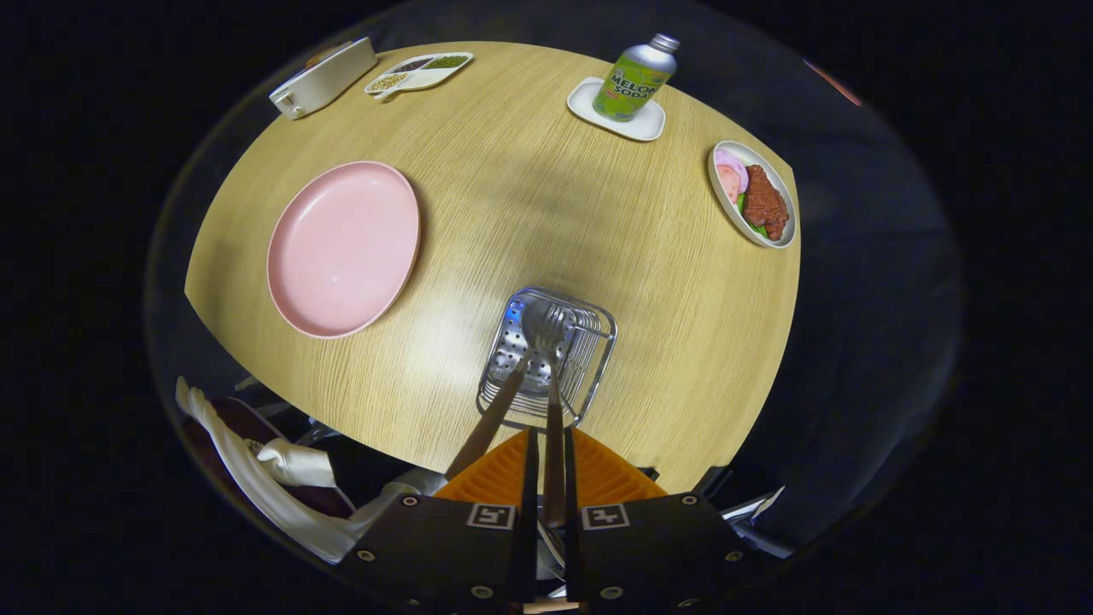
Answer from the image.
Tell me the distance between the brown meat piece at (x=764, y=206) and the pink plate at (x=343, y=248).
approx 20.9 in
